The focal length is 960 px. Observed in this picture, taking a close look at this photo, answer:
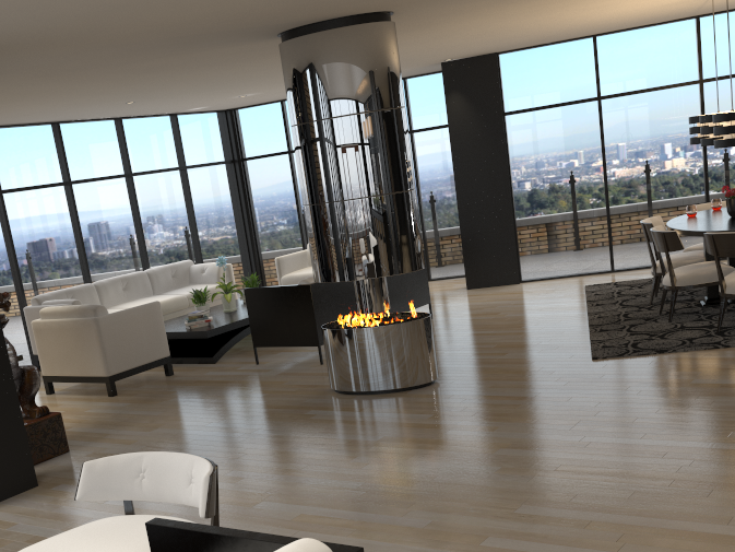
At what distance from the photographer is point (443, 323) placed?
10137 mm

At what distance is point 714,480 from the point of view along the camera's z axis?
15.4 ft

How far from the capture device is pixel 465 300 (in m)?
11.5

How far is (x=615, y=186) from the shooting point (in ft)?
38.9

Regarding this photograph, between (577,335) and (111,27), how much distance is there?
15.5 ft

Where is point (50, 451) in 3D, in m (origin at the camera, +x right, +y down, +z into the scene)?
(-2.30, 1.27, 6.79)

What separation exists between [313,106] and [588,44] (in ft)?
18.2

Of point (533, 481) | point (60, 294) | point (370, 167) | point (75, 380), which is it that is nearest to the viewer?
point (533, 481)

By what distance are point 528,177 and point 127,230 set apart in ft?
16.5

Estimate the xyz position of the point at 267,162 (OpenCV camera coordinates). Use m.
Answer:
(-1.43, -1.59, 13.95)

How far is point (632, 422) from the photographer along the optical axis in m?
5.81

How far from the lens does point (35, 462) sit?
667 cm

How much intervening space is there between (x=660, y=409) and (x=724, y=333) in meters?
2.04

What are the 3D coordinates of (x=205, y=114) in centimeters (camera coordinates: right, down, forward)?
(-224, -221, 1358)

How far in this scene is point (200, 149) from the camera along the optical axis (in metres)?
13.4

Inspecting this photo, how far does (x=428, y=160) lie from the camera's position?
1346 centimetres

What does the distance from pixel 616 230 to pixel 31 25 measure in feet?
26.7

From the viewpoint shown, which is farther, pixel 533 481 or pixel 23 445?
pixel 23 445

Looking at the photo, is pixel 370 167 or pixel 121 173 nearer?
pixel 370 167

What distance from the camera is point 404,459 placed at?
5.67m

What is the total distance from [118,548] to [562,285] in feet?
28.3

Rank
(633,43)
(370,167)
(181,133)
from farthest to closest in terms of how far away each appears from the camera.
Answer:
(181,133)
(633,43)
(370,167)

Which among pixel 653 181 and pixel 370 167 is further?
pixel 653 181
